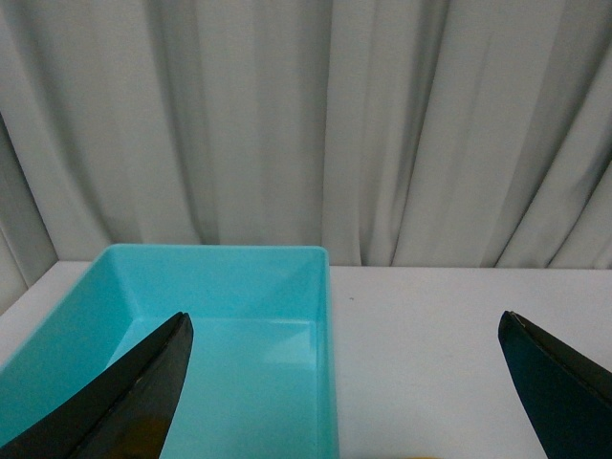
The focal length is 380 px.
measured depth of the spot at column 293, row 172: 48.0 cm
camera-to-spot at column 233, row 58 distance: 40.2 cm
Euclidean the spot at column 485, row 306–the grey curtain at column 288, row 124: 33.5 cm
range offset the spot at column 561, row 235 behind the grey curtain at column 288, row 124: 7.4 cm
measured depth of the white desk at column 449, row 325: 45.5 cm
